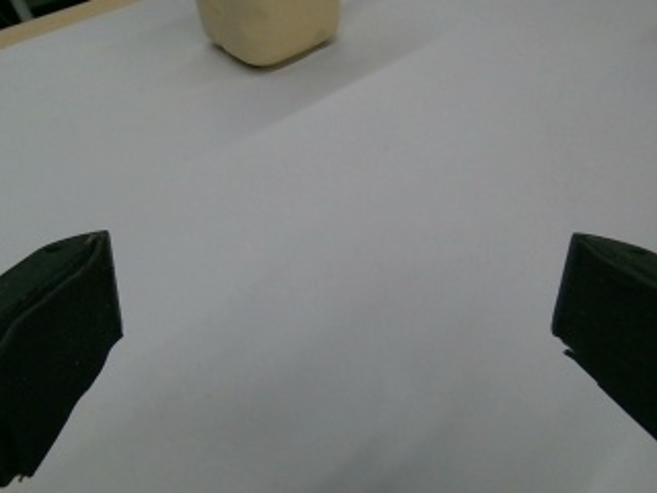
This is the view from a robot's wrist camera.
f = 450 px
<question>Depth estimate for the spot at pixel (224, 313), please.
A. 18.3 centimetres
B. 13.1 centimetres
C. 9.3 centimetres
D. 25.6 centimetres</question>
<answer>A</answer>
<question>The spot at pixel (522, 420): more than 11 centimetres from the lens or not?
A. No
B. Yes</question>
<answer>B</answer>
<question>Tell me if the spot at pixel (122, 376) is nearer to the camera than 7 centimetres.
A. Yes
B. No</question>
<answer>B</answer>
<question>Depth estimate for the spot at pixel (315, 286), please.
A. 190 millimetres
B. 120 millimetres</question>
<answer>A</answer>
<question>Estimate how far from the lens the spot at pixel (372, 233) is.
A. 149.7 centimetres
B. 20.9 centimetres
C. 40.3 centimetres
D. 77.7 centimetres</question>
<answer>B</answer>
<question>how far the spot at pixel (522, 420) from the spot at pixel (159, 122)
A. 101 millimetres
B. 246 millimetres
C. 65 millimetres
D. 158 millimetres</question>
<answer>B</answer>
